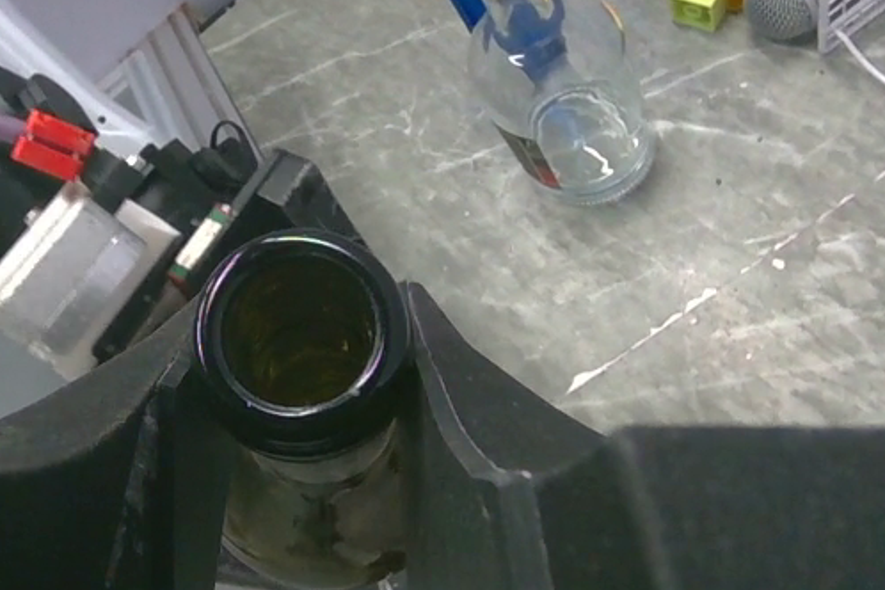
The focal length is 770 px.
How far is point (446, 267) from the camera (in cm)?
57.5
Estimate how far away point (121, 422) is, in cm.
7.7
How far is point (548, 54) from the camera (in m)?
0.417
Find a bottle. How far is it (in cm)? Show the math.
Location: (555, 77)
Edge pixels: (478, 90), (620, 19)
Size in the image = √((620 - 478)² + (90 - 19)²) = 159 px
Real size ≈ 8.7 cm
Depth = focal length · real size / size in the image = 770 · 8.7 / 159 = 42.1 cm
